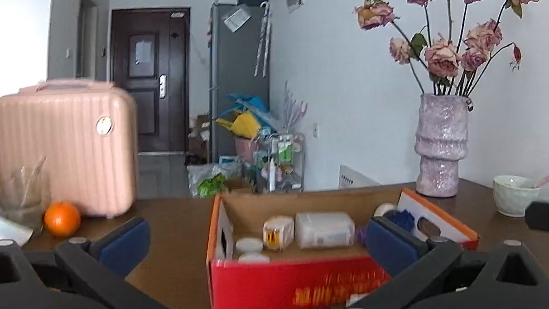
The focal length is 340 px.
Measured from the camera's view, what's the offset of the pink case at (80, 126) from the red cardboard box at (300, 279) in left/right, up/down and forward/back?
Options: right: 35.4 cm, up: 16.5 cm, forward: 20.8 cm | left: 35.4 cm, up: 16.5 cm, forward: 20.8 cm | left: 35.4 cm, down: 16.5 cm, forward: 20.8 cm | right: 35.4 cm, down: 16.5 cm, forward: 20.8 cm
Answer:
left: 35.4 cm, up: 16.5 cm, forward: 20.8 cm
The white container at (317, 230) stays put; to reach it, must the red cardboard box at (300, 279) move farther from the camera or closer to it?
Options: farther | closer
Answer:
farther
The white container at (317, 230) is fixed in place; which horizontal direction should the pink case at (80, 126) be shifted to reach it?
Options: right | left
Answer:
right
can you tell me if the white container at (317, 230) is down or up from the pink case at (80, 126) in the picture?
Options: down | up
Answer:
down
